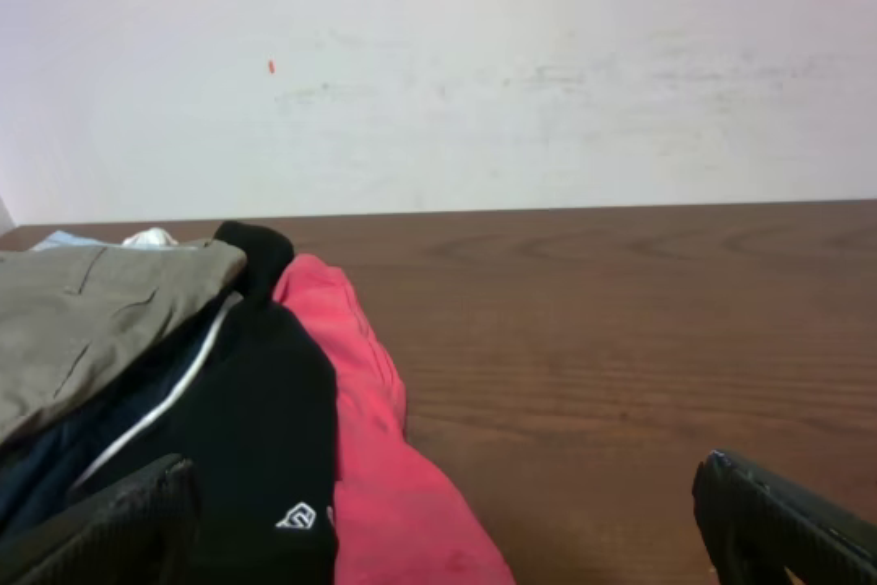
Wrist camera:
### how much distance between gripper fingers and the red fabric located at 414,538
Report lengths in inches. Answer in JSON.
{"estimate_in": 6.8}

